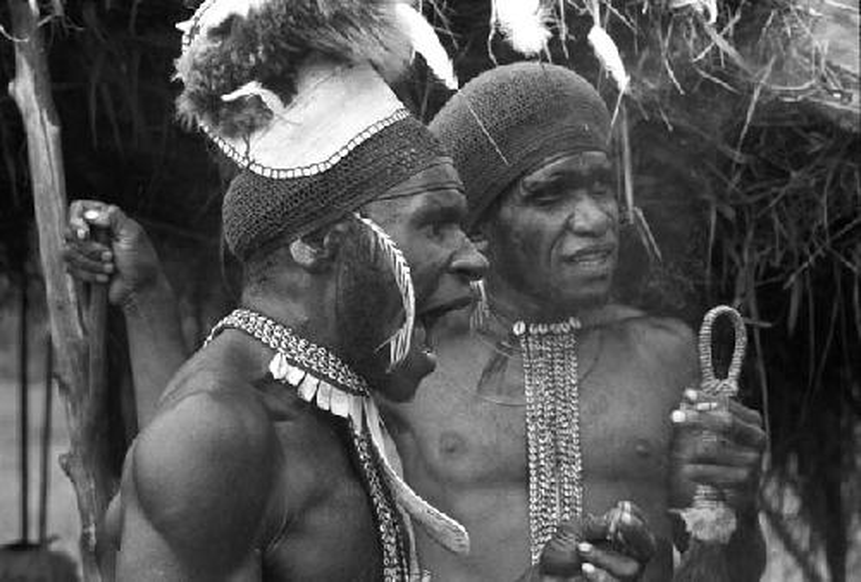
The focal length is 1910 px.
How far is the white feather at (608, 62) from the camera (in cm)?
362.3
